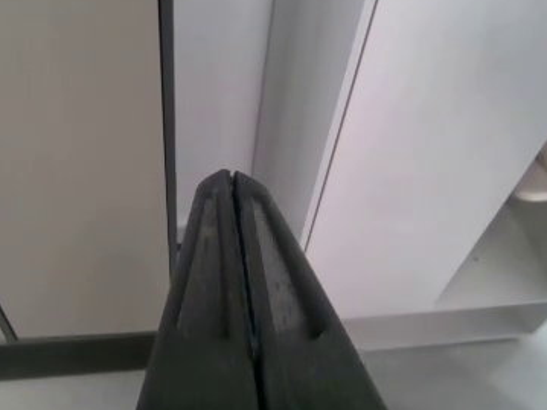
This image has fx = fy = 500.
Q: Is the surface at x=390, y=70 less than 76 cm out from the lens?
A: yes
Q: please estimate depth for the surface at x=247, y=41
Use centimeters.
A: That's 84.5 cm.
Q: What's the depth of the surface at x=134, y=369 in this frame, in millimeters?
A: About 981 mm.
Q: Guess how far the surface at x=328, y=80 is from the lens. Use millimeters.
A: It's 598 mm away.
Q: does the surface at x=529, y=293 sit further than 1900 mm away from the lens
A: no
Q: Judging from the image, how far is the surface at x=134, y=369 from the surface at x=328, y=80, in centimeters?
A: Straight line: 69.8 cm.
